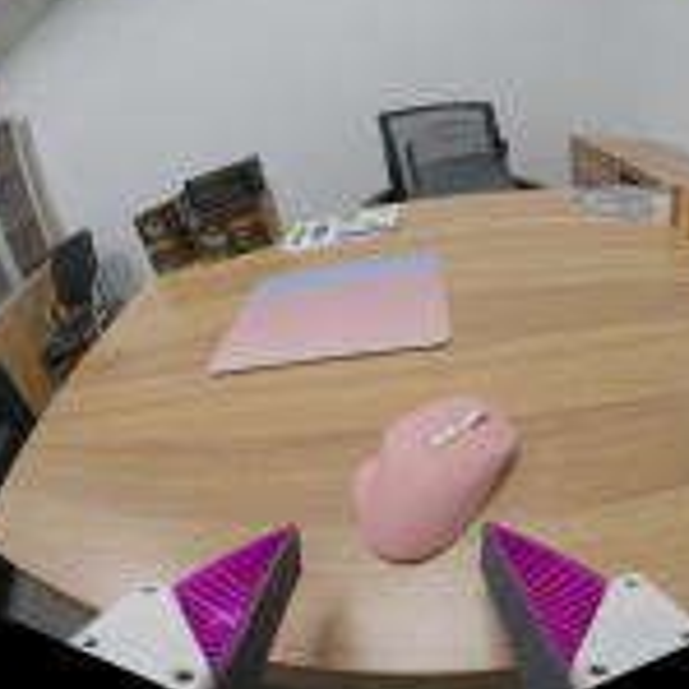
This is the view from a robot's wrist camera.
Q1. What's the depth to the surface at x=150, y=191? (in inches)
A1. 75.7 in.

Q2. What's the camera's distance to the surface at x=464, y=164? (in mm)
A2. 1186 mm.

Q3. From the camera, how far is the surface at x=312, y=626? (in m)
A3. 0.193 m.

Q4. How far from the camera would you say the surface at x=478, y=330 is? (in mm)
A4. 377 mm.

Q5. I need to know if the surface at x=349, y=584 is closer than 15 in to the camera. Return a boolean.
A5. True

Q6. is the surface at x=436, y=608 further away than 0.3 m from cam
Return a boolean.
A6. False

